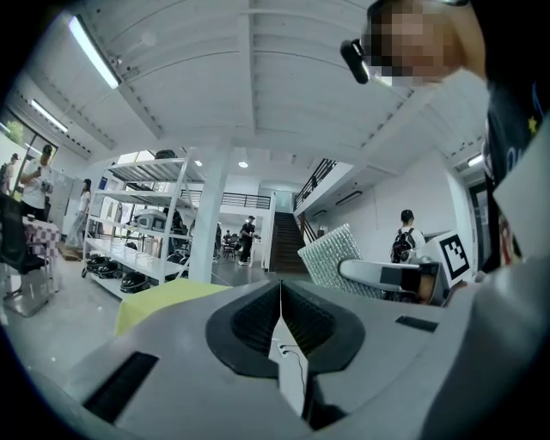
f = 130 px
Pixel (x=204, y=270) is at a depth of 1.470 meters.
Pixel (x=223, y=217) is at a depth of 5.317 meters.
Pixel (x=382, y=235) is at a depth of 2.808 meters.
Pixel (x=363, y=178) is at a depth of 3.065 meters.
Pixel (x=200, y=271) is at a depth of 1.436 meters.
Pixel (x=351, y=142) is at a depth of 2.017 meters.
